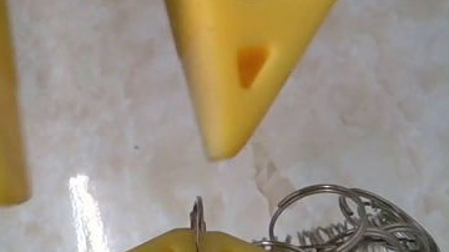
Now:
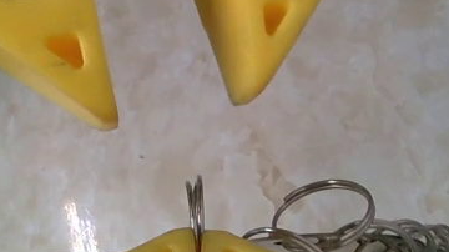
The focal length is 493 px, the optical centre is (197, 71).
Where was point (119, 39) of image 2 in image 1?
[116, 25]
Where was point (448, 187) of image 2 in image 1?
[447, 188]
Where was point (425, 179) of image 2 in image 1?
[424, 178]
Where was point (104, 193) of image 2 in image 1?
[98, 184]
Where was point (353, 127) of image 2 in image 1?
[352, 123]
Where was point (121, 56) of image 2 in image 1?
[118, 43]
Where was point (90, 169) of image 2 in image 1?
[85, 158]
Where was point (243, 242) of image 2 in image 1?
on the gripper
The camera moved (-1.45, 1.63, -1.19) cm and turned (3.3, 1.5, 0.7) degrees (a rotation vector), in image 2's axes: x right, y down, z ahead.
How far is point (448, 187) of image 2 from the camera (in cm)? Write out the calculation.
In image 1: (447, 188)
Lens distortion: small
With the camera's turn undone = (447, 188) rotated by (-3.3, -1.5, -0.7) degrees = (436, 214)
Disparity in y = 214 - 187 = 27 px
Pixels from centre = 214 - 71 = 143 px
Depth = (focal length · move down - pixels from centre · move ahead) / disparity = (493 · 1.63 - 143 · (-1.19)) / 27 = (803.59 - (-170.17)) / 27 = 973.76 / 27 = 36.1 cm
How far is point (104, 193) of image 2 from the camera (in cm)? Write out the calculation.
In image 1: (98, 184)
Lens distortion: small
With the camera's turn undone = (98, 184) rotated by (-3.3, -1.5, -0.7) degrees = (84, 216)
Disparity in y = 216 - 193 = 23 px
Pixels from centre = 216 - 71 = 145 px
Depth = (focal length · move down - pixels from centre · move ahead) / disparity = (493 · 1.63 - 145 · (-1.19)) / 23 = (803.59 - (-172.55)) / 23 = 976.14 / 23 = 42.4 cm
